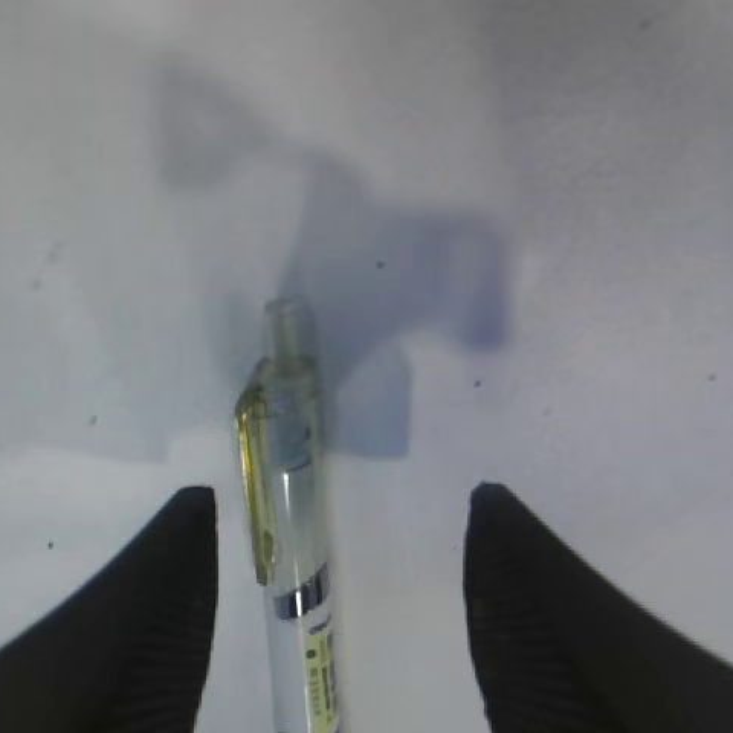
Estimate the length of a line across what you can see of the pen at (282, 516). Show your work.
Physical size ≈ 1.5 cm
Opposite edges: (246, 519), (326, 514)
Size in the image = √((326 − 246)² + (519 − 514)²) = 80 px
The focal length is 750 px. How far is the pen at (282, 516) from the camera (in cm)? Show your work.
Distance = focal length × physical size ÷ size in the image = 750 × 1.5 ÷ 80 = 14.1 cm
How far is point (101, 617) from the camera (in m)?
0.081
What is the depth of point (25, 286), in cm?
13.3
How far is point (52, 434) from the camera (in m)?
0.143
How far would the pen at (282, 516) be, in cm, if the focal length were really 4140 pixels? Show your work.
Distance = focal length × physical size ÷ size in the image = 4140 × 1.5 ÷ 80 = 77.6 cm
